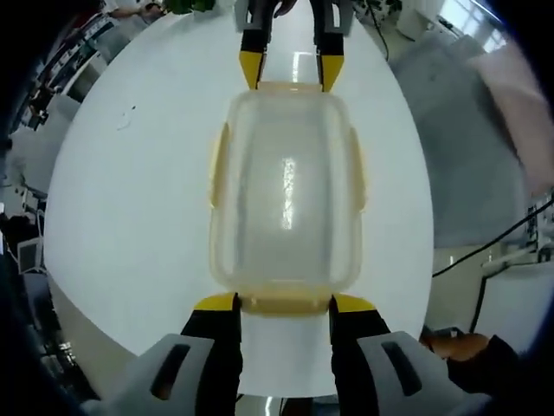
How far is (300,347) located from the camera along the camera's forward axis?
0.19 m

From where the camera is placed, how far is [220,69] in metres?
0.27

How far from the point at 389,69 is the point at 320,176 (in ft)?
1.21

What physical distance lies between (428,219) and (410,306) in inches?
5.35

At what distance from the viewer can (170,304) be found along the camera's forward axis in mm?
196

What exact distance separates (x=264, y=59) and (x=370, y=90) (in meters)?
0.25

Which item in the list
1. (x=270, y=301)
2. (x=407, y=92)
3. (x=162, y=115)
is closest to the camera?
(x=270, y=301)

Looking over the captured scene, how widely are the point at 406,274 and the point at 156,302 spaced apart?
0.36 meters

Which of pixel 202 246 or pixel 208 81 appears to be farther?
pixel 208 81

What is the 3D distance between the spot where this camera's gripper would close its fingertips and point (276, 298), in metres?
0.02

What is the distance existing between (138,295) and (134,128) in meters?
0.31

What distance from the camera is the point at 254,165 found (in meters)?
0.20

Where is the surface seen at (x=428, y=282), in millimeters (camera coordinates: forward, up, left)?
(203, -117, -227)

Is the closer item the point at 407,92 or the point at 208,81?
the point at 208,81

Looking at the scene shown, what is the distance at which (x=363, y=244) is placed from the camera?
0.702 ft

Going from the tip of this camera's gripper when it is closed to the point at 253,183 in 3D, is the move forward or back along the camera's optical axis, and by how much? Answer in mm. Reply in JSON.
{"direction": "forward", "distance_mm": 75}

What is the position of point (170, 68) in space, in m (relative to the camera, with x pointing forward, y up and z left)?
(0.285, 0.339, 0.273)

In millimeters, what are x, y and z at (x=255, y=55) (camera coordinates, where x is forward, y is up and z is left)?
(115, 131, 23)

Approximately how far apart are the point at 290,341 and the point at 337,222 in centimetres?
16.3

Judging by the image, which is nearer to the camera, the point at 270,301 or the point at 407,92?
the point at 270,301

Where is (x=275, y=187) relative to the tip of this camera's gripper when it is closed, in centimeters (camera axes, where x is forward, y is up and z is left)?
(7.5, 7.3, 0.5)

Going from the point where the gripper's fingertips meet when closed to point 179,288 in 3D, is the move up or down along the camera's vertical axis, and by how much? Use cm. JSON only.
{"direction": "down", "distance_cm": 5.6}

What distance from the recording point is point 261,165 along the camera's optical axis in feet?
0.67

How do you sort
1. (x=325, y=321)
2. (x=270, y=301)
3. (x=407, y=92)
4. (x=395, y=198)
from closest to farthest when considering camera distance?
1. (x=270, y=301)
2. (x=325, y=321)
3. (x=395, y=198)
4. (x=407, y=92)

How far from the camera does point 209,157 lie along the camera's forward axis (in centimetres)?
23.5

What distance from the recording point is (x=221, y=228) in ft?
0.63

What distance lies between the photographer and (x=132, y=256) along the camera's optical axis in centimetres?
20.7
